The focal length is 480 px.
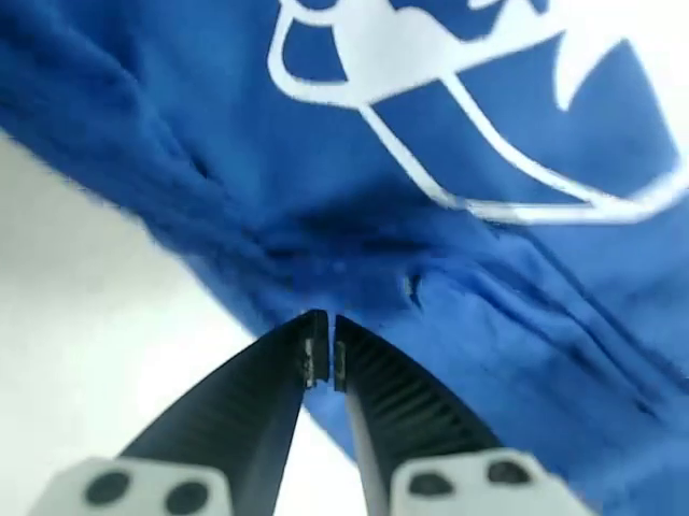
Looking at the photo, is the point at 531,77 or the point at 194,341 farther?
the point at 194,341

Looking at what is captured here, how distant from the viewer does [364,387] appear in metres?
0.10

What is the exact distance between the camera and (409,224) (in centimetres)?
13.7

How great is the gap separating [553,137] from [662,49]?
32 mm

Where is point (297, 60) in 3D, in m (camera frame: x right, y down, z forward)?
(-0.015, -0.049, 0.121)

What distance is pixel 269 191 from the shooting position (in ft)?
0.44

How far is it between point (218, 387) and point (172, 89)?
75 mm

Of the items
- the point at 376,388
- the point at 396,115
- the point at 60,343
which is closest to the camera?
the point at 376,388

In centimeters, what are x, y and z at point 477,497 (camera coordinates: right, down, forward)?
(1.7, 3.4, 7.0)

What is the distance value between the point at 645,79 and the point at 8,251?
0.587 feet

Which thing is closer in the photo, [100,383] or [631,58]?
[631,58]

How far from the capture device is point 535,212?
0.14 meters

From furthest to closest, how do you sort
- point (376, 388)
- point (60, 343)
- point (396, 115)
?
1. point (60, 343)
2. point (396, 115)
3. point (376, 388)

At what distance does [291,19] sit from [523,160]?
0.07 metres

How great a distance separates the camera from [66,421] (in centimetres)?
16.3

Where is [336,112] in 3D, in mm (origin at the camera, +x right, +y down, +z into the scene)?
(-5, -38, 126)

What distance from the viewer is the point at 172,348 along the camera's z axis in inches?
6.04

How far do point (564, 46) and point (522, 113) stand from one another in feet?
0.06

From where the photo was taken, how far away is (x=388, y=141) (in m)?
0.13

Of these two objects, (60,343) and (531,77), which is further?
(60,343)

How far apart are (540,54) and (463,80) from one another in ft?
0.06

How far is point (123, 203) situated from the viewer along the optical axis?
135 mm

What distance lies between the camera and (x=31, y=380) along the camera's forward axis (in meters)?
0.16
